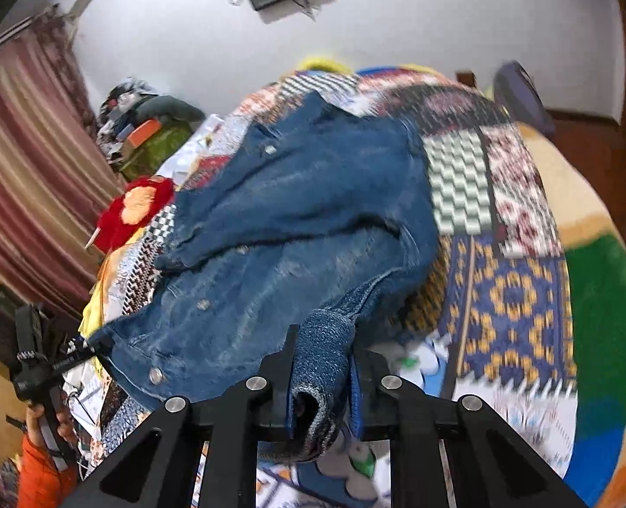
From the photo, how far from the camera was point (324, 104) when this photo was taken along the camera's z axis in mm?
427

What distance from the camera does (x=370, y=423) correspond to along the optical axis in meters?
0.062

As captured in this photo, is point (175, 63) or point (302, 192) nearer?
point (302, 192)

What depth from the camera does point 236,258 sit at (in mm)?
339

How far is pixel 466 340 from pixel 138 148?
1.860m

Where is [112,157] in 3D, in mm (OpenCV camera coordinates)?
(-1403, -680, 1391)

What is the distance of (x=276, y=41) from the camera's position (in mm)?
1178

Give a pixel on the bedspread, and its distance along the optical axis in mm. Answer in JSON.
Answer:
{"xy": [510, 299], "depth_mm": 177}

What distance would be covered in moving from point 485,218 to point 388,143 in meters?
0.166

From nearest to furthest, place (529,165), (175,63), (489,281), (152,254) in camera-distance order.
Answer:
(489,281) < (529,165) < (152,254) < (175,63)

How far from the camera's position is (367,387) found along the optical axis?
0.249 ft

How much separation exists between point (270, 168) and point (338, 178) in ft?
0.432

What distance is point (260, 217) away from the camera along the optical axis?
0.364 metres

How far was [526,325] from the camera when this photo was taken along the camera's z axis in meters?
0.155

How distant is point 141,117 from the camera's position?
130.5 centimetres

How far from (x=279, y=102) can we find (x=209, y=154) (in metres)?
0.250

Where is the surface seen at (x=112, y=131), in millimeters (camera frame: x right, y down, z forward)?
(-1457, -895, 1380)

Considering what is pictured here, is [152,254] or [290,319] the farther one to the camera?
[152,254]

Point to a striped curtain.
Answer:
(23, 177)

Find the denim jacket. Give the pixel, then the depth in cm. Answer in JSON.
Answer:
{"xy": [284, 229], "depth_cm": 33.7}
